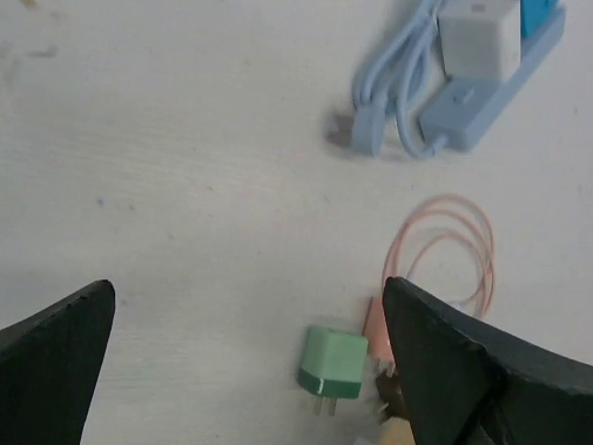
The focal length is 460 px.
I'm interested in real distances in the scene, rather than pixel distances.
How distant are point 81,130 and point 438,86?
287mm

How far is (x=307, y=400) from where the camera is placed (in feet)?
1.13

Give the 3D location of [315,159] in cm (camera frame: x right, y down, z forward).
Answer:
(1.3, -4.7, 33.8)

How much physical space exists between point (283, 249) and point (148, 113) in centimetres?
13.0

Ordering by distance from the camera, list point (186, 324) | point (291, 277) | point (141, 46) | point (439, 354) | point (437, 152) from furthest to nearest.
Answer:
point (437, 152) → point (291, 277) → point (186, 324) → point (141, 46) → point (439, 354)

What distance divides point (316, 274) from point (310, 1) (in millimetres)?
200

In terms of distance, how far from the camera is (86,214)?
265mm

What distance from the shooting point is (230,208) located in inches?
12.13

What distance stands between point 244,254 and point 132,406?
0.12m

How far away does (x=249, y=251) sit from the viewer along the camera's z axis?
1.039 ft

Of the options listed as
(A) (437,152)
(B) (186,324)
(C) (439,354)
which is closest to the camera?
(C) (439,354)

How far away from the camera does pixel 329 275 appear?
1.145 feet

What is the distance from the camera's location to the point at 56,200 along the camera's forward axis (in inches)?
10.12

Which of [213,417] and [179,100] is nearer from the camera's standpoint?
[179,100]

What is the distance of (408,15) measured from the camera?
0.37m

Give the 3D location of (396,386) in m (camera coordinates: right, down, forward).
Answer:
(0.077, 0.126, 0.360)

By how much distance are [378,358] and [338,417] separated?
5.5cm

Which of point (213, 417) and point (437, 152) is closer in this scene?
point (213, 417)

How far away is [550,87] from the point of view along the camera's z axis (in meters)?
0.46

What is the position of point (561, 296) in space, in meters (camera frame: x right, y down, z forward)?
(0.275, 0.076, 0.487)

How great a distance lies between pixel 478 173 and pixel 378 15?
0.17m

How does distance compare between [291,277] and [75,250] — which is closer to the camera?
[75,250]

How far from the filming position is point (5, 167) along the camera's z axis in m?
0.24
